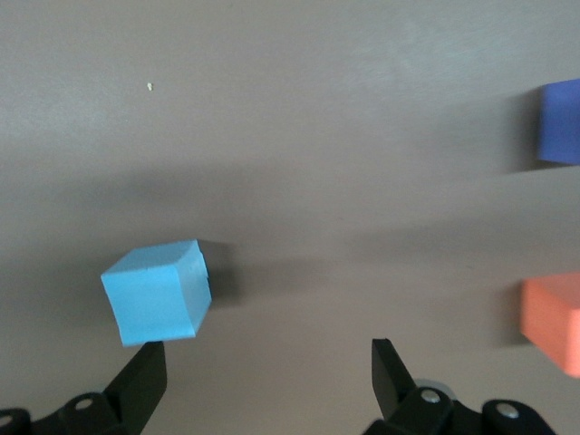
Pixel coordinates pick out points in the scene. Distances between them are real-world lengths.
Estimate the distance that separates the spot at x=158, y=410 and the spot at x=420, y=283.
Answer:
29.2 cm
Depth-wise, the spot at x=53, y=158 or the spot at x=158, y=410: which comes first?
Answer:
The spot at x=53, y=158
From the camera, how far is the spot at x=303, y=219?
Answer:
30.3 cm
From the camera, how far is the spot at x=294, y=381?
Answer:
34.8 cm
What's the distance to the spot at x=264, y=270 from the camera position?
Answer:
31.6 cm
